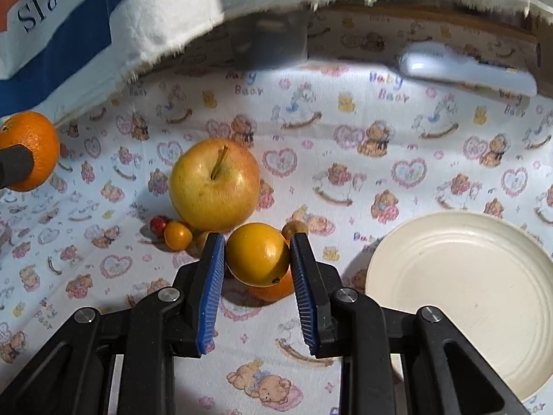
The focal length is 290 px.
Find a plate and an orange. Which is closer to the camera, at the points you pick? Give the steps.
Plate: at (471, 265), depth: about 18.6 cm
Orange: at (258, 257), depth: about 11.1 cm
Compare the depths: 11.1 < 18.6
Closer to the camera: orange
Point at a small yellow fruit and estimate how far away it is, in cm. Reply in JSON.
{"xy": [178, 236], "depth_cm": 24.8}
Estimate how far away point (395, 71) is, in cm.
22.0
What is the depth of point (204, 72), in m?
0.275
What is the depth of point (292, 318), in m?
0.186
